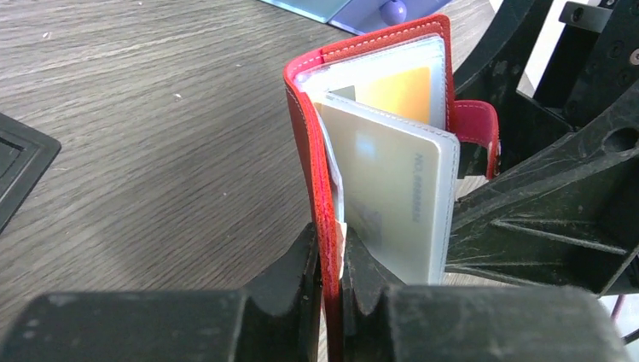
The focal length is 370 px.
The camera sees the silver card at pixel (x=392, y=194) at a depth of 11.4 centimeters.
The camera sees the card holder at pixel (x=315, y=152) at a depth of 10.7 centimeters.
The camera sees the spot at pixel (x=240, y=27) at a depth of 22.2 centimeters.
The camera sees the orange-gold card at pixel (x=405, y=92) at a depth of 14.8 centimeters.
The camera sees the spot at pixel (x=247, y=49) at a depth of 22.1 centimeters.
